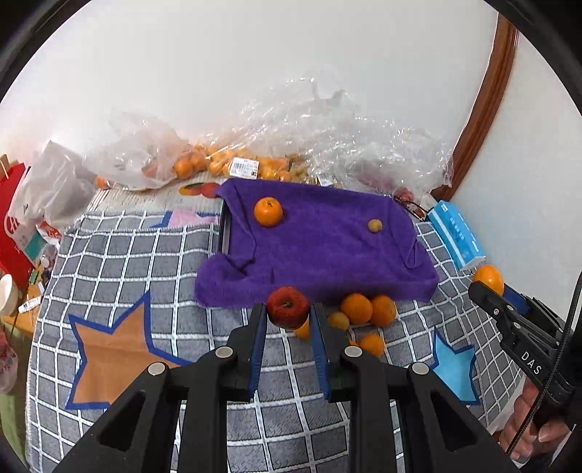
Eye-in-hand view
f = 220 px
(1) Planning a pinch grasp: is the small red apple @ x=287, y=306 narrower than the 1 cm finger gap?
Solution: No.
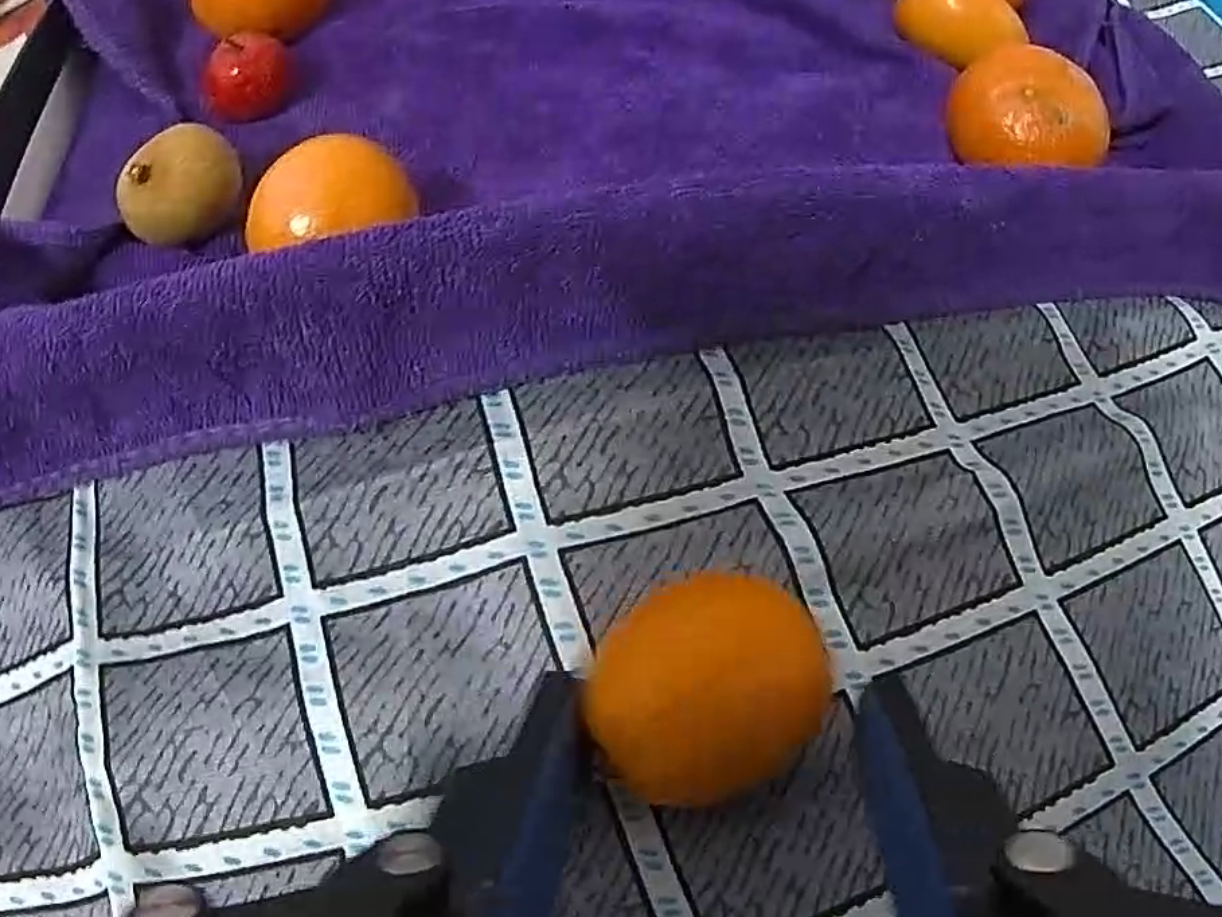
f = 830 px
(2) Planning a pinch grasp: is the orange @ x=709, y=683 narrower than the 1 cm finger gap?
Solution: No.
